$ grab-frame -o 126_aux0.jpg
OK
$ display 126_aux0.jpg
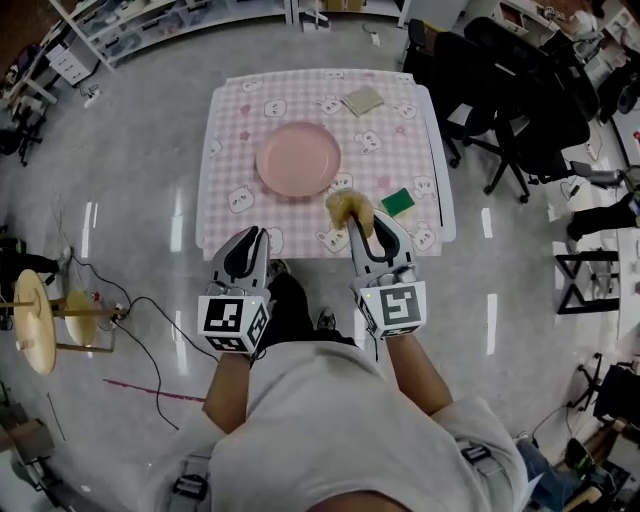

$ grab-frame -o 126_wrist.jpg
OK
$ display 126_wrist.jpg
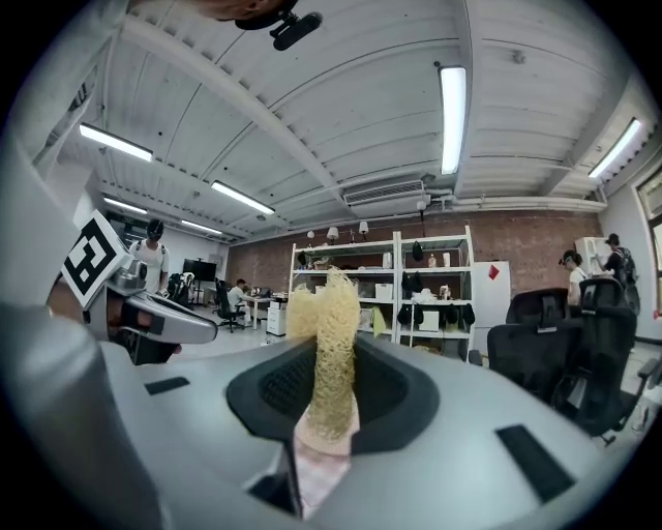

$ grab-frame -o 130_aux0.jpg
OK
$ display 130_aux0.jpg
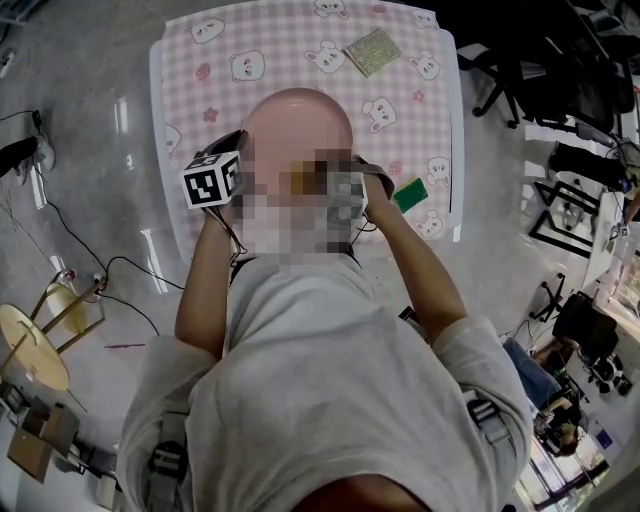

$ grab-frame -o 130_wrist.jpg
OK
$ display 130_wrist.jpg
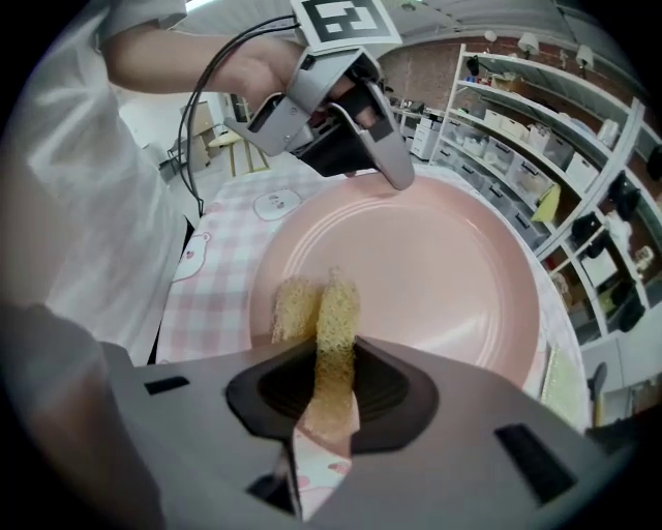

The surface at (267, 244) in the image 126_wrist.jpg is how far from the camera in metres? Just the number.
4.4
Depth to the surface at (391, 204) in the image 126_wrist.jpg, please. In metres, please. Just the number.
2.4
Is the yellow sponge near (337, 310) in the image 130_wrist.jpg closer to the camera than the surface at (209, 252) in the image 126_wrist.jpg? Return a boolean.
True
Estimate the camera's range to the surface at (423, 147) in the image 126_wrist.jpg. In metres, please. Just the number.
1.5
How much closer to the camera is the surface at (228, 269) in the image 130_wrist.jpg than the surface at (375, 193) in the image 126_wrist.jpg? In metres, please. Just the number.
2.1
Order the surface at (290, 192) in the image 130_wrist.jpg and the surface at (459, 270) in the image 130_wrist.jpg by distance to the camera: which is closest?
surface at (459, 270) in the image 130_wrist.jpg
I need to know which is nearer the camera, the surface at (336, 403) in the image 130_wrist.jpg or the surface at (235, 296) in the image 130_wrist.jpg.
surface at (336, 403) in the image 130_wrist.jpg
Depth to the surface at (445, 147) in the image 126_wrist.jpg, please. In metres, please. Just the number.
1.1
